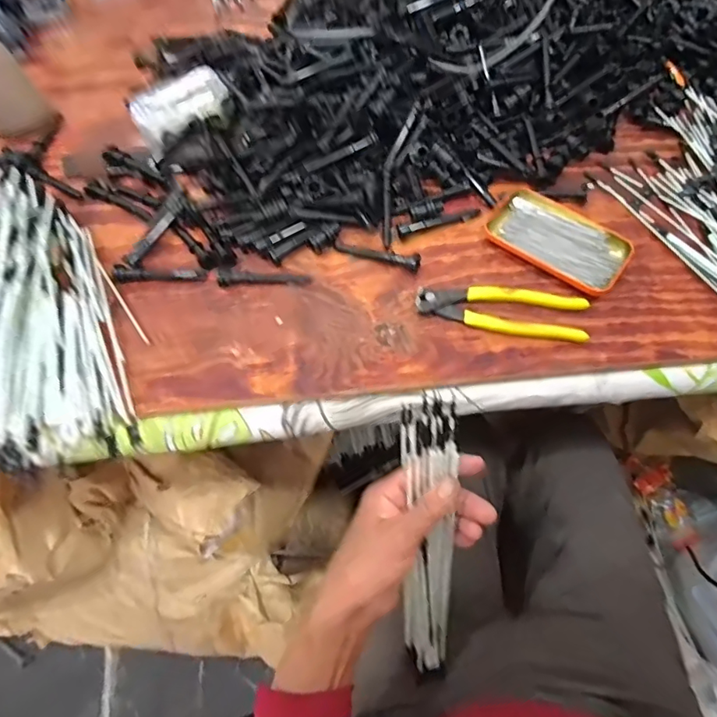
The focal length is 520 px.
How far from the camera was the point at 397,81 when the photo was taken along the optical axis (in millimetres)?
587

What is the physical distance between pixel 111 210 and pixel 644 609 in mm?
773

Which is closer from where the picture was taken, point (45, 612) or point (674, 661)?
point (674, 661)

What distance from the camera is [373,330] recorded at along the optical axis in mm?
523

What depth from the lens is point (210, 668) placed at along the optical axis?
3.826 ft

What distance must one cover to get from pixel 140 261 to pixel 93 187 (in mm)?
137

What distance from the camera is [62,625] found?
1.08m

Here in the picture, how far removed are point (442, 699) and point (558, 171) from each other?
0.56 meters

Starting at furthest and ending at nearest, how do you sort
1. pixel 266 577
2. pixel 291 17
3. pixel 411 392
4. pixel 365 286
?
pixel 266 577 > pixel 291 17 > pixel 365 286 > pixel 411 392

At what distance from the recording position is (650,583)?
58.3 cm

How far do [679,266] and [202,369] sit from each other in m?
0.49

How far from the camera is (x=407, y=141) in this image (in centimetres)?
57.8

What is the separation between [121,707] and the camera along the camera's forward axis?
45.90 inches

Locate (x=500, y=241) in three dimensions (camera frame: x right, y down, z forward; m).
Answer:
(0.153, -0.126, 0.535)

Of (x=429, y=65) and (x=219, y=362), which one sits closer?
(x=219, y=362)

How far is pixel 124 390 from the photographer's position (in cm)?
52.9

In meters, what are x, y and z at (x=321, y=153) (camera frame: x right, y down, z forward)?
(-0.039, -0.236, 0.587)

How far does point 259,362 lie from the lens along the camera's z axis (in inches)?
20.76

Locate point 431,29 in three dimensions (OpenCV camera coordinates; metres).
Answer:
(0.090, -0.404, 0.604)

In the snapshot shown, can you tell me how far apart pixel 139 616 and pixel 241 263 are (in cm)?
70.9

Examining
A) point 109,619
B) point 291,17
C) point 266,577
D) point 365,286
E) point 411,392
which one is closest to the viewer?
point 411,392

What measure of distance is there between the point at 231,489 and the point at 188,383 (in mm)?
238

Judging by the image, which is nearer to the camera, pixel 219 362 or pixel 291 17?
pixel 219 362
